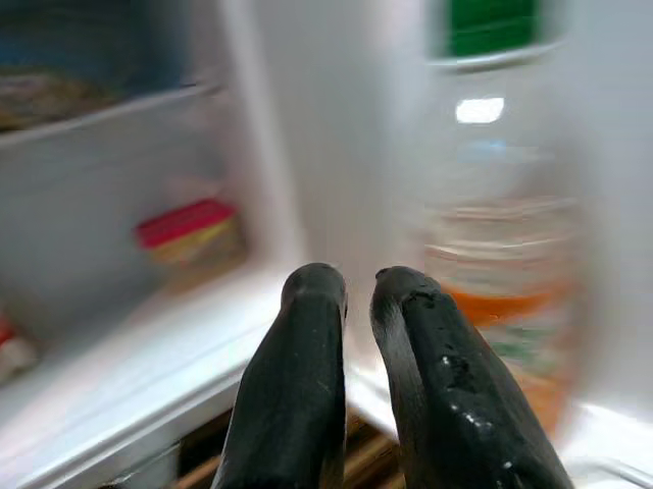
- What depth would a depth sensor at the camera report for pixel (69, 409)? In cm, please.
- About 31.6 centimetres.
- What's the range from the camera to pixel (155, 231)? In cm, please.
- About 44.1 centimetres.
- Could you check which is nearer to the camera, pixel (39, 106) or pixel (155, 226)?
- Pixel (39, 106).
